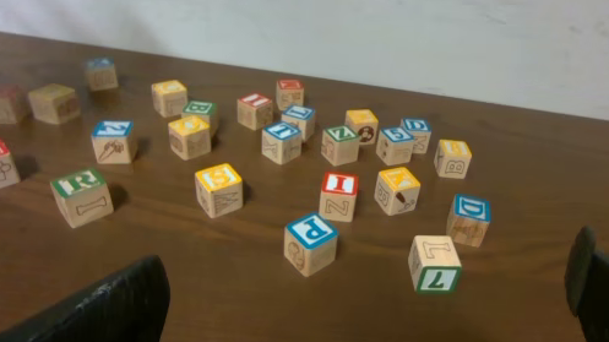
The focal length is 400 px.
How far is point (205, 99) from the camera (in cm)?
50.6
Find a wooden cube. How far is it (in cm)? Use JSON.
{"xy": [433, 261], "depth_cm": 28.6}
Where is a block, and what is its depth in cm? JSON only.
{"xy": [310, 233], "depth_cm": 29.3}
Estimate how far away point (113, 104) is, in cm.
46.7
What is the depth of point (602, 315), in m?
0.082
